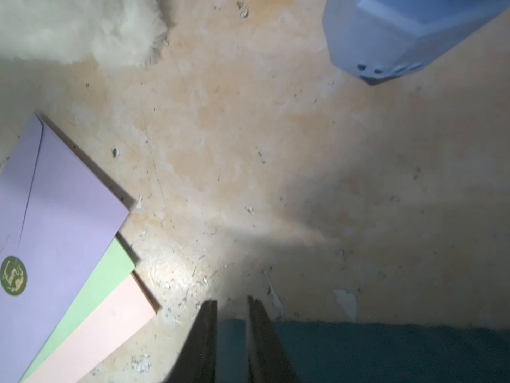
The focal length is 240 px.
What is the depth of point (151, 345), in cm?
17.1
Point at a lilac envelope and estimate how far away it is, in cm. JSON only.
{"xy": [32, 258], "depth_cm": 19.3}
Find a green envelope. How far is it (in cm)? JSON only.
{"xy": [94, 294], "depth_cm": 17.9}
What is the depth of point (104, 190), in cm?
17.1
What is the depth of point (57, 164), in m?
0.184
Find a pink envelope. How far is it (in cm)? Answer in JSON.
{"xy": [102, 331], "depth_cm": 17.9}
